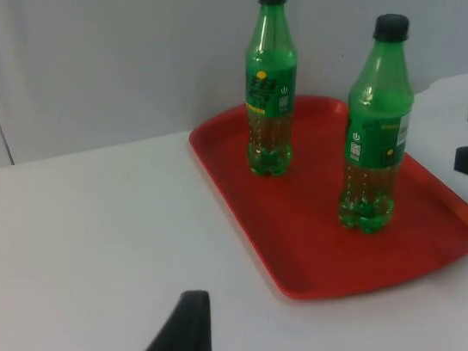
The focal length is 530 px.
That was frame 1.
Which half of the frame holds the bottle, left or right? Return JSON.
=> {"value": "right"}
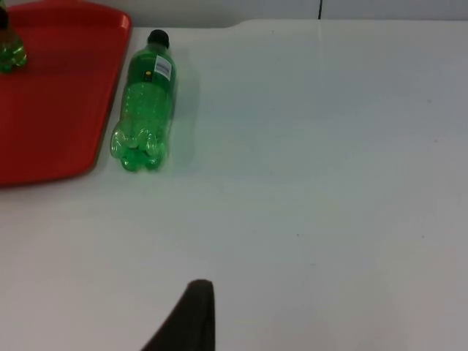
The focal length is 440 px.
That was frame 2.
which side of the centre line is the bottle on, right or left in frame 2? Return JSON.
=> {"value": "left"}
